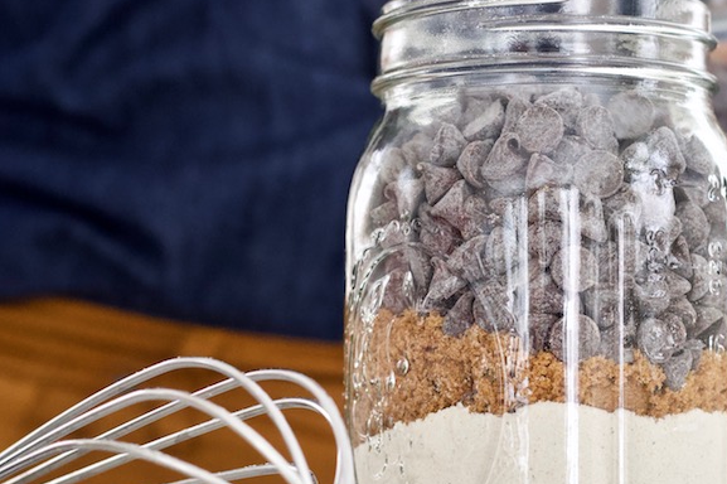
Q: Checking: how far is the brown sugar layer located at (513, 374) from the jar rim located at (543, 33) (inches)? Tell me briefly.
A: ~3.3 inches
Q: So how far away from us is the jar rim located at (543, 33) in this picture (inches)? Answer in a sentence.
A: That's 22.4 inches.
